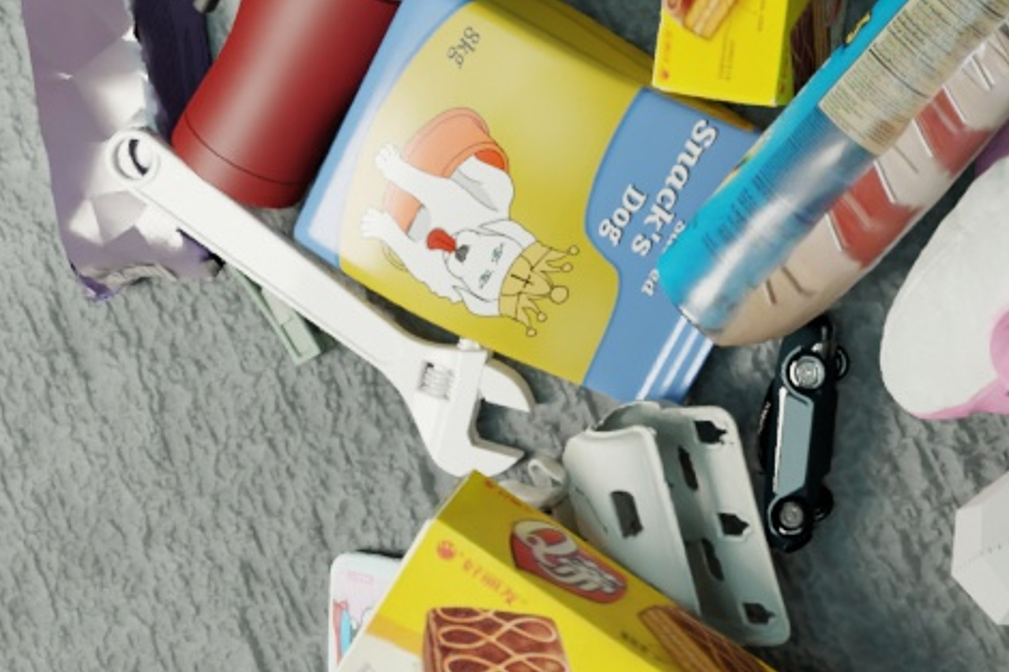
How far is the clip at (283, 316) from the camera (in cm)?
106.5
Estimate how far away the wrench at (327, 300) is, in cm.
102.7
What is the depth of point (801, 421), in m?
0.92
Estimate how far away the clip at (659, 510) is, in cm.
94.2
